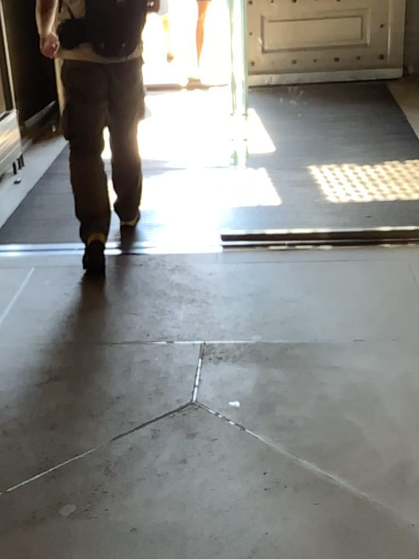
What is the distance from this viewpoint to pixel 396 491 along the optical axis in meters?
2.72

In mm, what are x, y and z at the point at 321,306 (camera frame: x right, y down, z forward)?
(460, 111, 3911)

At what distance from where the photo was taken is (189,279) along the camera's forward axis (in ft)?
13.9

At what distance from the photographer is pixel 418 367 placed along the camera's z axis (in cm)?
339

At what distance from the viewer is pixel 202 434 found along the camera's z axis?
10.0 feet

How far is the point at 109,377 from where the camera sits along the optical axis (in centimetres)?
344

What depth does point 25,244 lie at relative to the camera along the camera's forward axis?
4807 millimetres

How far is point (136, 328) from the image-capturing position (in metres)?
3.80

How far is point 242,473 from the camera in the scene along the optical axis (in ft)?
9.31

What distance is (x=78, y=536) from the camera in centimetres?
260

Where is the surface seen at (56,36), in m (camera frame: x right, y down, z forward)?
(-0.71, -1.13, 4.40)
